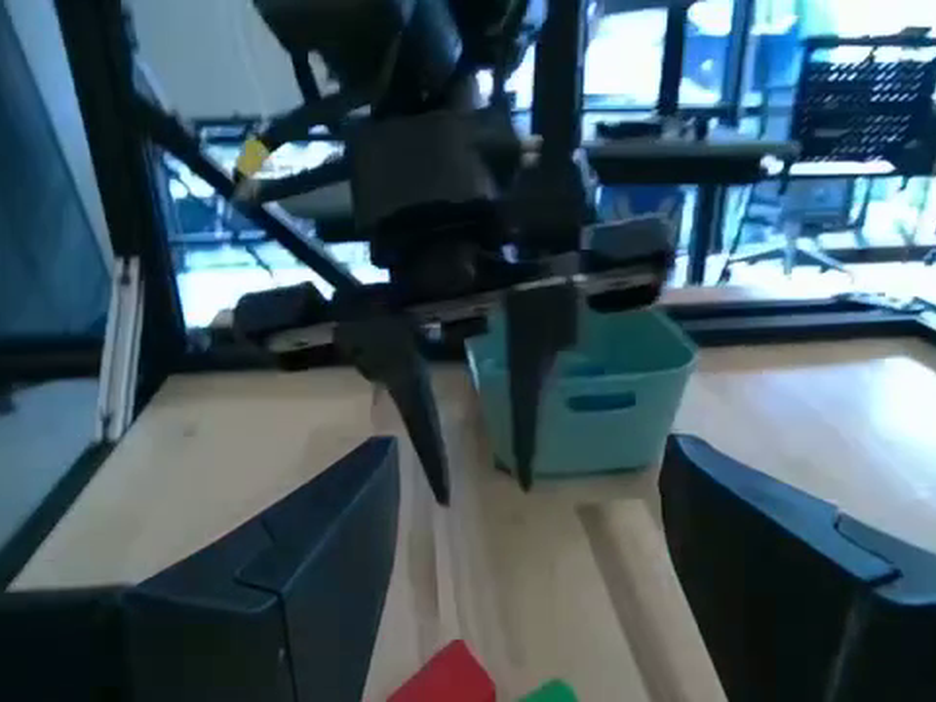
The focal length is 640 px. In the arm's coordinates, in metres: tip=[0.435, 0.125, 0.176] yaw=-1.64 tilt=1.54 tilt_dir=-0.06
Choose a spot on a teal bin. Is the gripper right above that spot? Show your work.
Teal bin: at (613, 390)
Where the gripper would land: below the picture
Offset right in the picture ≈ 0.069 m
Offset up in the picture ≈ 0.257 m
Picture right, in the arm's axes = (cos(yaw), sin(yaw)) = (cos(-1.64), sin(-1.64)) = (-0.069, -0.998)
Picture up, in the arm's axes = (-sin(yaw), cos(yaw)) = (0.998, -0.069)
Move = offset right × picture right + offset up × picture up = 0.069 × (-0.069, -0.998) + 0.257 × (0.998, -0.069) = (0.252, -0.087) m
Target = tip + move = (0.435, 0.125) + (0.252, -0.087) = (0.687, 0.038) m
Distance to move = √(0.252² + (-0.087)²) = 0.267 m
Lined up (within 0.02 m)? 0.267 ≥ 0.02, so no
